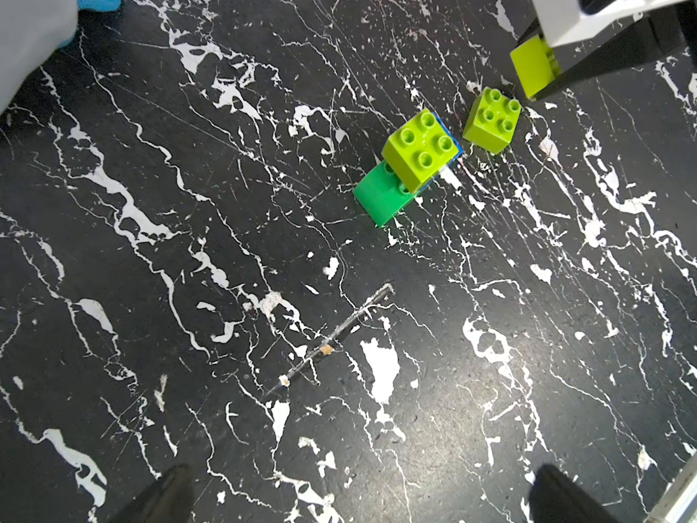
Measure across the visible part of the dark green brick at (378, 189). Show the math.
Actual span ≈ 3.2 cm
Opposite edges: (366, 175), (397, 213)
Span in pixels = √((397 - 366)² + (213 - 175)²) = 49 px
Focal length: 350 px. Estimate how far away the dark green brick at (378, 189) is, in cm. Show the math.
Distance from the camera = focal length × actual span / span in pixels = 350 × 3.2 / 49 = 22.9 cm
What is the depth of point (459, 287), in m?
0.260
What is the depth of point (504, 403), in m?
0.257
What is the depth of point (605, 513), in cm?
7.5
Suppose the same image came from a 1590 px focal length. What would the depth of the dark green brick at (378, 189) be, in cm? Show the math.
Distance from the camera = focal length × actual span / span in pixels = 1590 × 3.2 / 49 = 103.8 cm
